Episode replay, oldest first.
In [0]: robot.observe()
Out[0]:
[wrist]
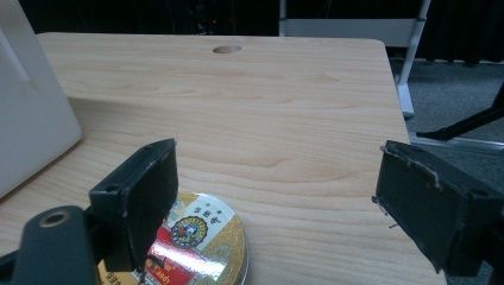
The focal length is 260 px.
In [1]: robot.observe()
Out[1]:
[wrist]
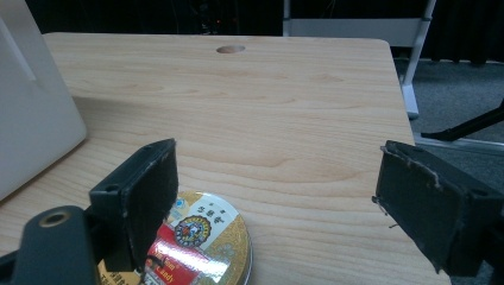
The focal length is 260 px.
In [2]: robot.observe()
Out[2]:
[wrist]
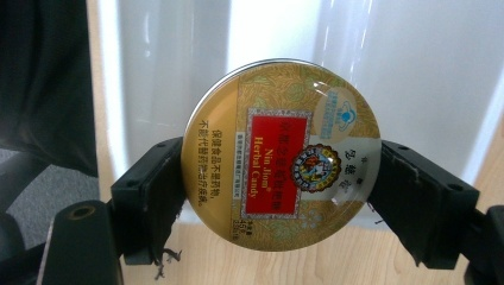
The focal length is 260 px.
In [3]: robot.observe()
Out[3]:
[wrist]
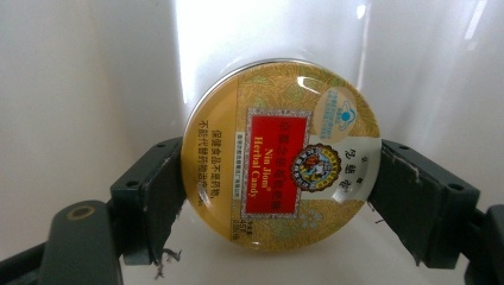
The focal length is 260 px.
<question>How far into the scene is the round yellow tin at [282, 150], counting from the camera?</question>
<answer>0.084 meters</answer>
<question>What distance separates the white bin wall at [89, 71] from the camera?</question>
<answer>0.114 meters</answer>
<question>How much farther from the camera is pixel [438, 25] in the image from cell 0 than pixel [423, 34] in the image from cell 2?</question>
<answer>1.447 meters</answer>
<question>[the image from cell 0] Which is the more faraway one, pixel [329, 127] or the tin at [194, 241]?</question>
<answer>pixel [329, 127]</answer>
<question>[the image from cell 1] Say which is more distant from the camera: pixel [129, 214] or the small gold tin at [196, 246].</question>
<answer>the small gold tin at [196, 246]</answer>
